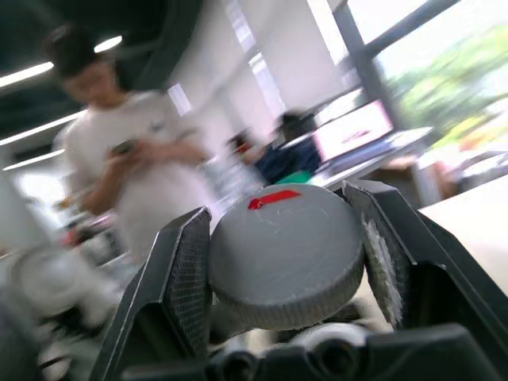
Suppose I mirror this picture across its vertical axis. Would the white shirt seen at column 161, row 192 then appear on the left or right? -> Right.
Would a small pan to the right move the white shirt seen at column 161, row 192 closer to the edge of the picture? -> Yes.
